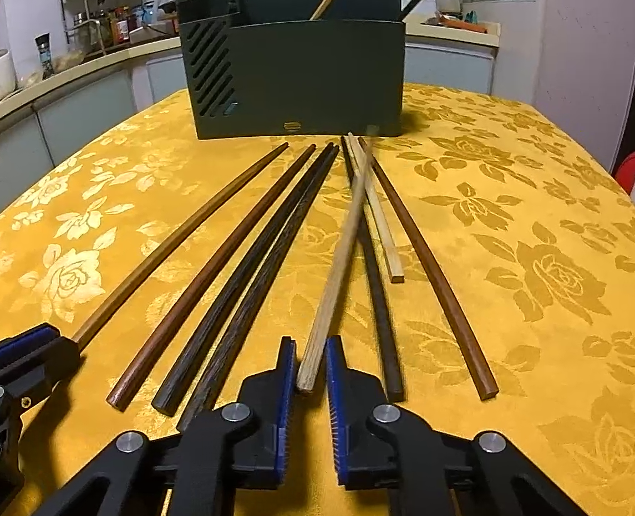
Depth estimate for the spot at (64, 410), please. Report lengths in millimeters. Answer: 106 millimeters
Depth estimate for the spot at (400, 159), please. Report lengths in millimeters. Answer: 269 millimeters
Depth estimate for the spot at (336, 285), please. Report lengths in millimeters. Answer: 153 millimeters
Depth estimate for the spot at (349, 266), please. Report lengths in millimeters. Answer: 171 millimeters
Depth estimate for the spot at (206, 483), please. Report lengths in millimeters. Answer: 53 millimeters
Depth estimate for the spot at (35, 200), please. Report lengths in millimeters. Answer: 265 millimeters
